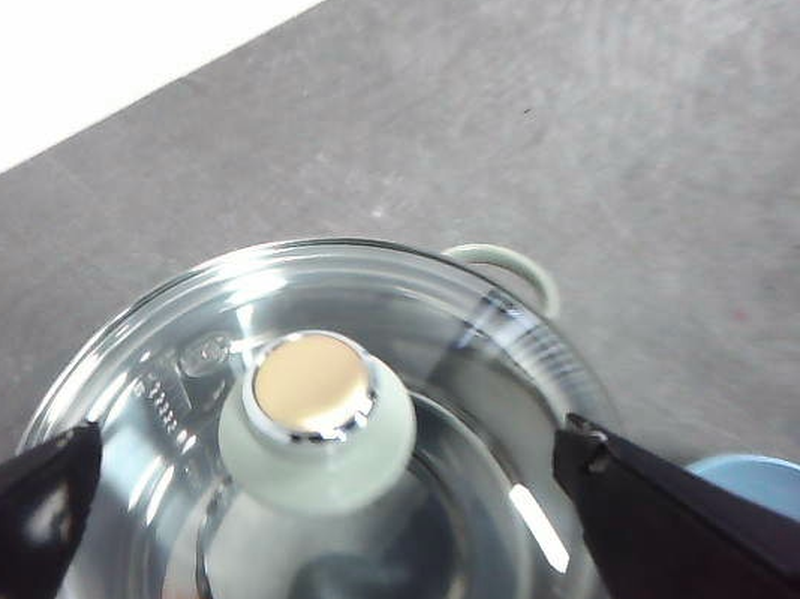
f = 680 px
The knob has a width of 2.5 in.
The camera sees the knob at a depth of 8.8 in.
